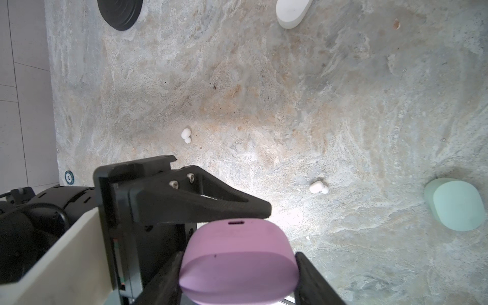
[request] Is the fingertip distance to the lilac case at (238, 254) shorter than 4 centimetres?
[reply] yes
